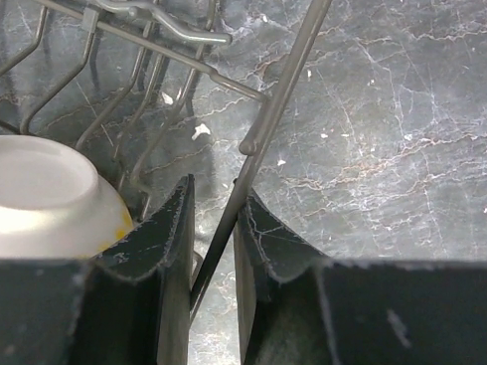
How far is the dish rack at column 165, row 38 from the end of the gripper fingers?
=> 3.7 in
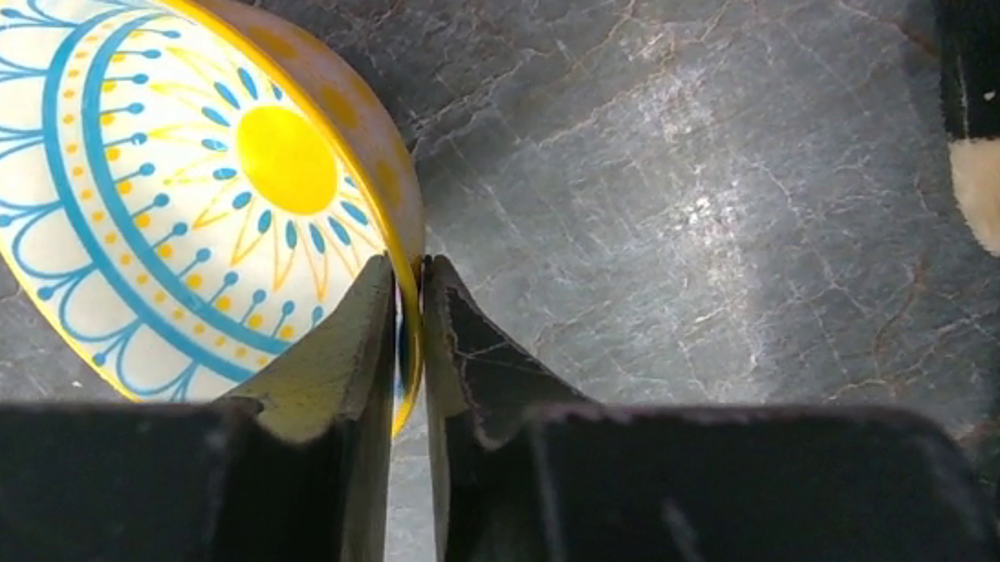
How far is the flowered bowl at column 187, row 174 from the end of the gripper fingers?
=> 2.7 in
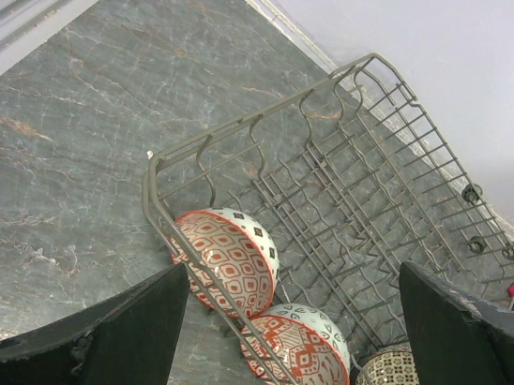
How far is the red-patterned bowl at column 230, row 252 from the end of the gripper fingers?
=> 7.8 in
